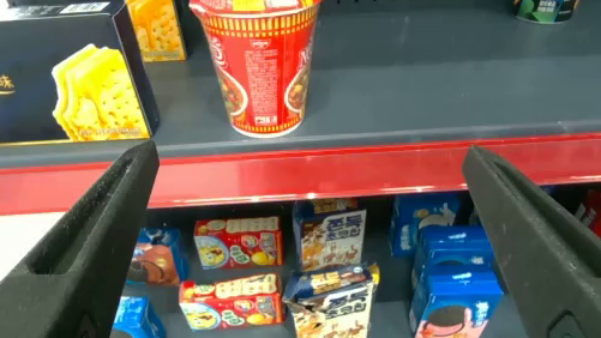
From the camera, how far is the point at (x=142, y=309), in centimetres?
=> 54.8 centimetres.
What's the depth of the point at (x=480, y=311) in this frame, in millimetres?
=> 565 millimetres.
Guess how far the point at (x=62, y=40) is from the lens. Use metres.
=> 0.275 metres.
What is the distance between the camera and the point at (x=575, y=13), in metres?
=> 0.531 metres.
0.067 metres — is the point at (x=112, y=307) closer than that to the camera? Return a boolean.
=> False
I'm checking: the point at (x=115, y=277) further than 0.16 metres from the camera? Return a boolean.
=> False
